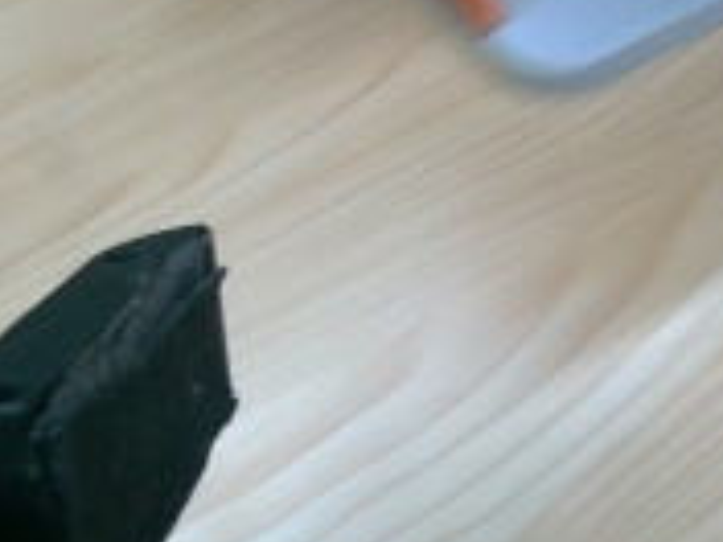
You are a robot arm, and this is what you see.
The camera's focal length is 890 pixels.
<question>What's the camera's distance to pixel <100, 482>, in centimeters?</question>
<answer>In camera coordinates, pixel <100, 482> has a depth of 8.0 cm.</answer>
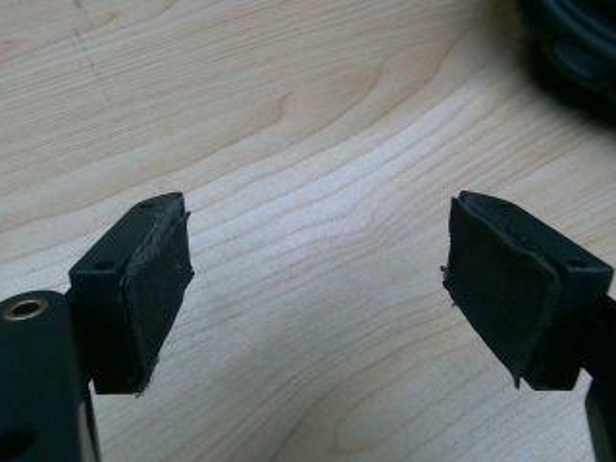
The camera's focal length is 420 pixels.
<question>What's the camera's distance to pixel <557, 401>, in centimeters?</question>
<answer>In camera coordinates, pixel <557, 401> has a depth of 12.5 cm.</answer>
